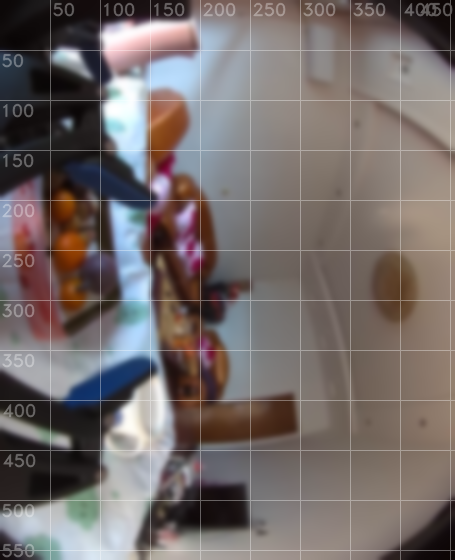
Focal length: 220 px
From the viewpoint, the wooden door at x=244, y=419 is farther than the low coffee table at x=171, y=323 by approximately 1.76 m.
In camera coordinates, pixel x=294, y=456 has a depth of 2.31 m.
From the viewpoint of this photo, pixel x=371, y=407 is 2.10 m away.
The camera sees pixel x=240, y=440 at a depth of 3.37 m.
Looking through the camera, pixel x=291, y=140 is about 2.19 m away.
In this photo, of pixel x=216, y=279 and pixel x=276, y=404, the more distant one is pixel x=216, y=279.
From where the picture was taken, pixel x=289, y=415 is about 3.52 m away.
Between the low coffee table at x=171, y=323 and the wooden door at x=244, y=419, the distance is 3.07 m.
